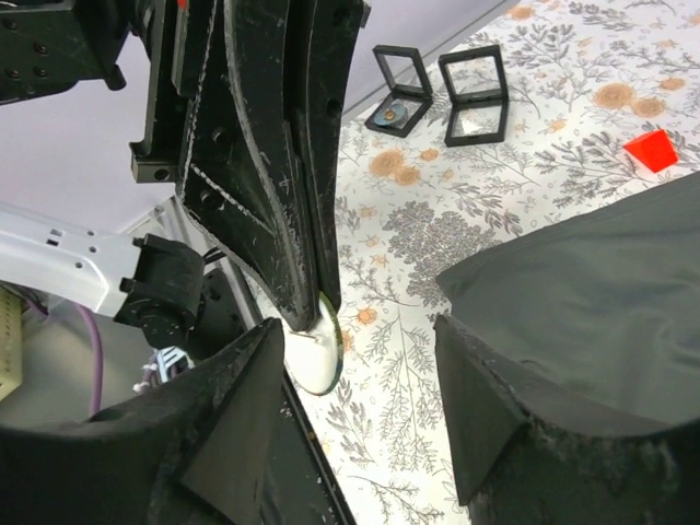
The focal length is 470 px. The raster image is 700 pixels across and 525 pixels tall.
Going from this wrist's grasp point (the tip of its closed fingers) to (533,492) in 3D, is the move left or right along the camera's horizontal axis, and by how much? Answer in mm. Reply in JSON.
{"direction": "right", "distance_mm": 22}

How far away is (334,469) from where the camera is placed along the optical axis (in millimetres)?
412

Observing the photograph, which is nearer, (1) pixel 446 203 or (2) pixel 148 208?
(1) pixel 446 203

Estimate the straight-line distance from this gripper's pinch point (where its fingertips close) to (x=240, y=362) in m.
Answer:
0.054

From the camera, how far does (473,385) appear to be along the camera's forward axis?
9.4cm

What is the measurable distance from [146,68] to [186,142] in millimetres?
518

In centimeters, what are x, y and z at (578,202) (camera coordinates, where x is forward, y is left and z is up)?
(45.7, -22.4, 5.8)

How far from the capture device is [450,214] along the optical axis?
1.682ft

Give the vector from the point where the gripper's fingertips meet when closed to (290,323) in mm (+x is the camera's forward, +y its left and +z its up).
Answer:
(31, 25, -3)

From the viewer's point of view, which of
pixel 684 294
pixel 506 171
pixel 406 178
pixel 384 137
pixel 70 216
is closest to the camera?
pixel 684 294

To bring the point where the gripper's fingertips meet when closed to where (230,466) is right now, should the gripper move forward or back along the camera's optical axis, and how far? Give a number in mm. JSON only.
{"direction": "back", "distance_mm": 61}

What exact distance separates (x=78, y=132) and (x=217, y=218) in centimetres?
54.8

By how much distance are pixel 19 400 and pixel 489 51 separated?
2.406 feet

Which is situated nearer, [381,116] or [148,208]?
[381,116]

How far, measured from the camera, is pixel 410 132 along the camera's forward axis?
2.005 feet

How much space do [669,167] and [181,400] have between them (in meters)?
0.501

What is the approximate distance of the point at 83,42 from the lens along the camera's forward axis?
0.222 metres

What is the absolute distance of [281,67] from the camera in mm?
164

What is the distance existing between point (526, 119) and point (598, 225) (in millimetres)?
175

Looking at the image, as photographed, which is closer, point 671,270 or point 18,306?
point 671,270

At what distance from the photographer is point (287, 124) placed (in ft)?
0.558

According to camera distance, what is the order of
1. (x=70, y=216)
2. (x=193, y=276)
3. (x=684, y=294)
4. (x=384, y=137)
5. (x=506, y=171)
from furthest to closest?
(x=70, y=216) → (x=384, y=137) → (x=506, y=171) → (x=193, y=276) → (x=684, y=294)

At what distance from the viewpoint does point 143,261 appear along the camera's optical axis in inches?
17.02

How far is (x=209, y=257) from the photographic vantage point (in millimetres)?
617

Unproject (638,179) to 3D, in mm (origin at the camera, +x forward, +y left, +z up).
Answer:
(445, -277, 79)

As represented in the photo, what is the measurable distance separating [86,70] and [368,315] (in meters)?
0.326

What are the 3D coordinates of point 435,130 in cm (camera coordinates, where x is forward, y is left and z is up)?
(59.4, -10.8, 16.6)
